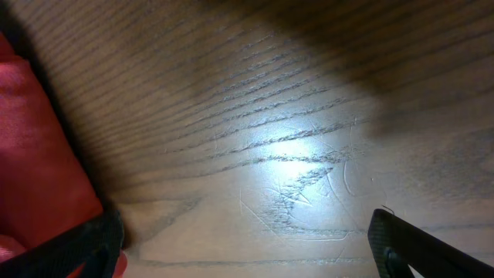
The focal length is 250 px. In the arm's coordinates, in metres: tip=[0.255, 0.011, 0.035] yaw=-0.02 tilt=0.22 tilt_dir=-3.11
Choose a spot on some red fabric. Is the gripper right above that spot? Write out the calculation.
Red fabric: pixel (49, 199)
Where the gripper would land: (264, 163)
Offset right in the image ~ -0.128 m
Offset up in the image ~ -0.029 m
Image right, in the arm's axes = (cos(yaw), sin(yaw)) = (cos(-0.02), sin(-0.02)) = (1.000, -0.020)
Image up, in the arm's axes = (-sin(yaw), cos(yaw)) = (0.020, 1.000)
Move = offset right * image right + offset up * image up = -0.128 * (1.000, -0.020) + (-0.029) * (0.020, 1.000) = (-0.129, -0.026) m
Goal = tip + move = (0.255, 0.011) + (-0.129, -0.026) = (0.126, -0.015) m
Length of the move = sqrt((-0.129)**2 + (-0.026)**2) = 0.132 m
Lined up (within 0.02 m)? 0.132 >= 0.02, so no
